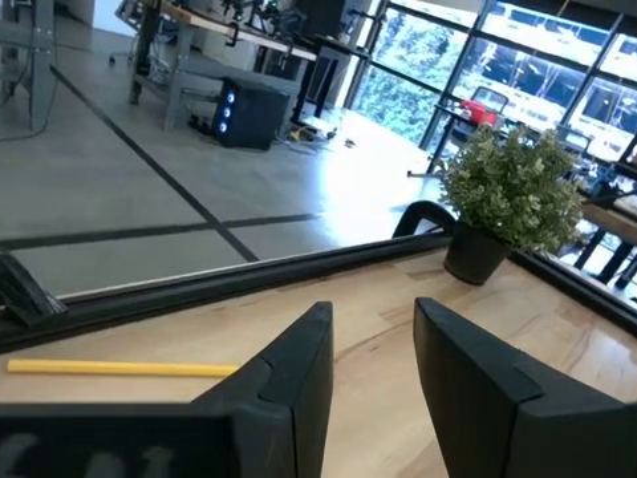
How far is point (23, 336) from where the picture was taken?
272 mm.
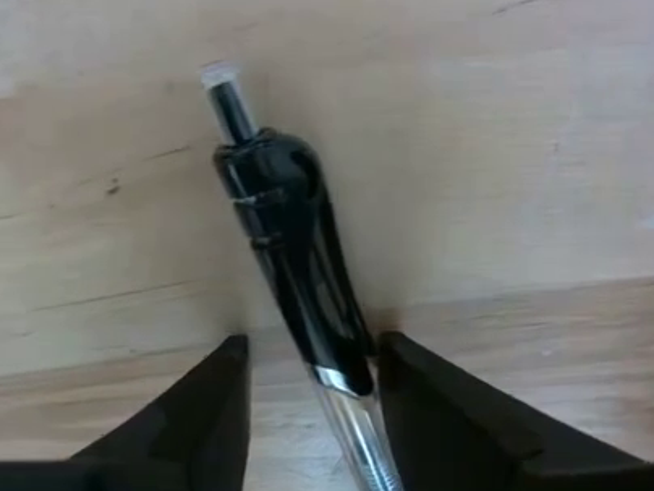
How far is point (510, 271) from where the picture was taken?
108 mm.
